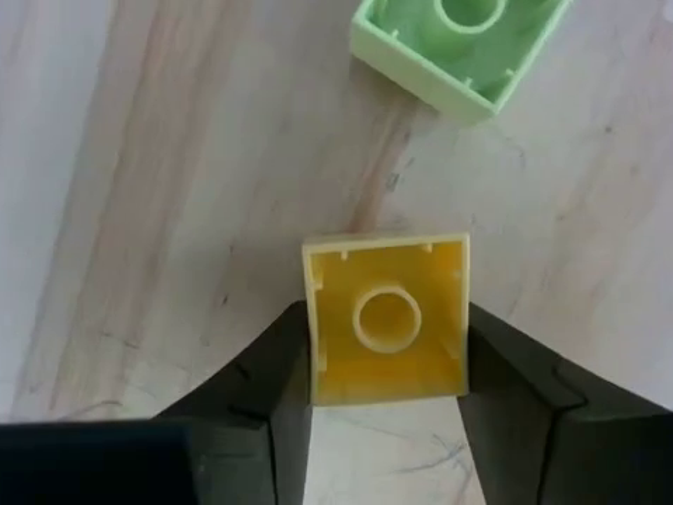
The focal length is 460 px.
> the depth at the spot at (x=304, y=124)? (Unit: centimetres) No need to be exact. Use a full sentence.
In this image, the depth of the spot at (x=304, y=124) is roughly 11cm.
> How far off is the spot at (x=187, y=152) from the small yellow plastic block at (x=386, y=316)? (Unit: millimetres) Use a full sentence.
The small yellow plastic block at (x=386, y=316) and the spot at (x=187, y=152) are 59mm apart.
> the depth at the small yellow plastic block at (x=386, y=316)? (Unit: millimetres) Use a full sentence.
Looking through the camera, the small yellow plastic block at (x=386, y=316) is about 90mm away.
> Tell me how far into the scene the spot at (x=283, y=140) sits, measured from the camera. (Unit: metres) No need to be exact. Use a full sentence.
Relative to the camera, the spot at (x=283, y=140) sits at a depth of 0.11m.
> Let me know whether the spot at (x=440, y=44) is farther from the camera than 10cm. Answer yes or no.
No.
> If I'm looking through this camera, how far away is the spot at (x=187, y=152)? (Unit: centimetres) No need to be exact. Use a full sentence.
In camera coordinates, the spot at (x=187, y=152) has a depth of 11cm.
